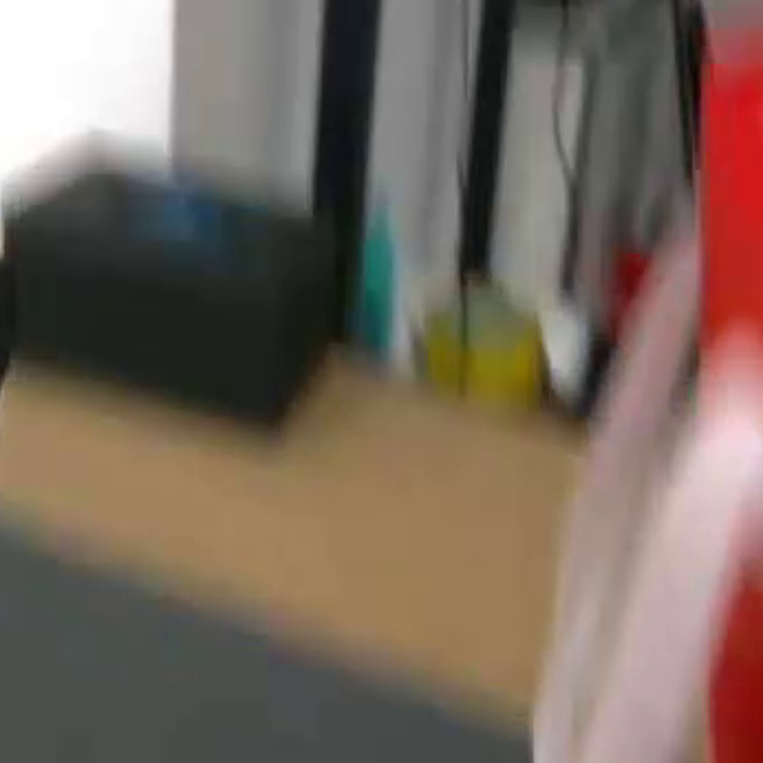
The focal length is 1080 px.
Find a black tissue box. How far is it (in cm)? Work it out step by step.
Location: (179, 289)
Edges: (5, 245), (329, 330)
Apparent size = √((329 − 5)² + (330 − 245)²) = 335 px
True size ≈ 21.7 cm
Depth = focal length × true size ÷ apparent size = 1080 × 21.7 ÷ 335 = 70.0 cm
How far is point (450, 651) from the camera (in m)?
0.55
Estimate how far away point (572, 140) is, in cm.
193.6
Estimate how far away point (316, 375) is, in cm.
75.4
